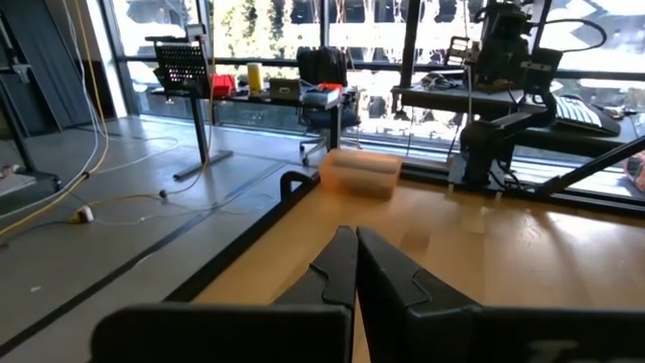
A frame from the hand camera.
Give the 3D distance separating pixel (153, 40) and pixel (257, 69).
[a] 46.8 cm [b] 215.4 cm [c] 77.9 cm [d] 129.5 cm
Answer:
c
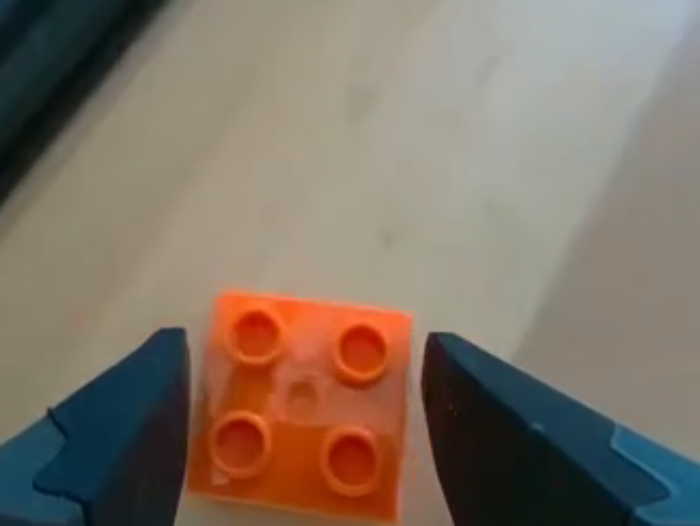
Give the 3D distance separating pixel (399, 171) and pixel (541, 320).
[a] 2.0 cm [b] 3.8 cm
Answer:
b
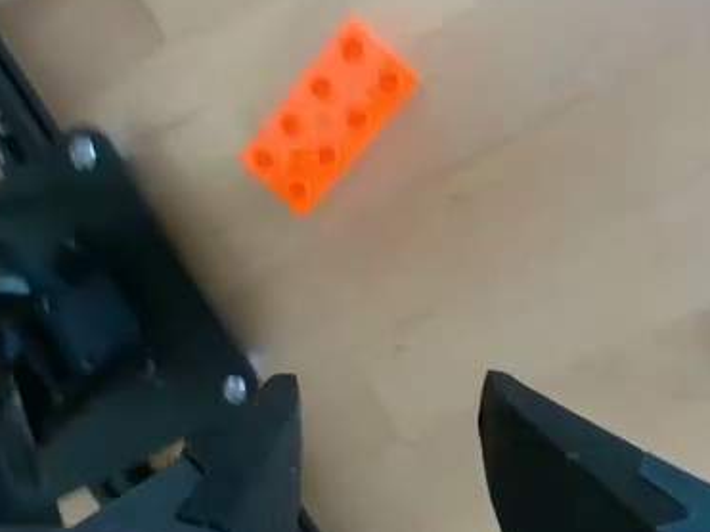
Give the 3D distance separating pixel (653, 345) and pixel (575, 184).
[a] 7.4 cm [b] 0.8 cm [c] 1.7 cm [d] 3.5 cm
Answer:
a
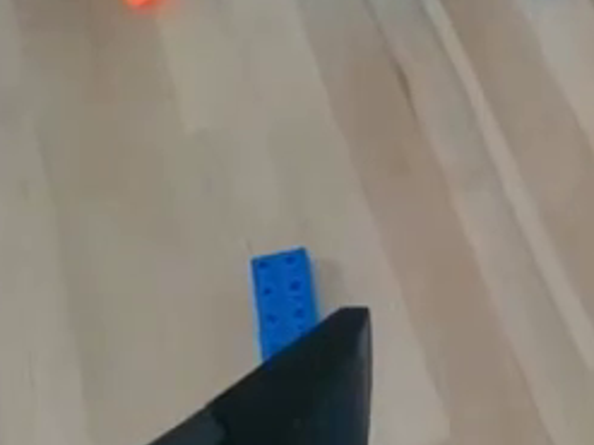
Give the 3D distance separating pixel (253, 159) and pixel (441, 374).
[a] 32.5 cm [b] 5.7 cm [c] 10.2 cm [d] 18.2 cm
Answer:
d
